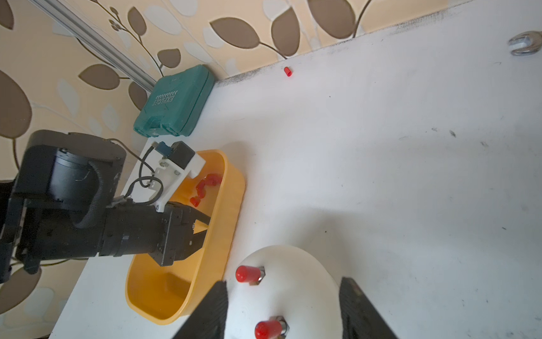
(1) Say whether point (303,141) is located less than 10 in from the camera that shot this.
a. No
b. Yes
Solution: a
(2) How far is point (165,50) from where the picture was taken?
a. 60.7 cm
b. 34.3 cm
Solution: a
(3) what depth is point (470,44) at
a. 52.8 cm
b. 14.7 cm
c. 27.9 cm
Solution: c
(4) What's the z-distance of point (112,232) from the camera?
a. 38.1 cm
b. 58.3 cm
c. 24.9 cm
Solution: c
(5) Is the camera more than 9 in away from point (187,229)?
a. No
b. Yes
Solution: b
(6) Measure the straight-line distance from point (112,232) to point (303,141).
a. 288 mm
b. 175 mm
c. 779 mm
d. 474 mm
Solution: a
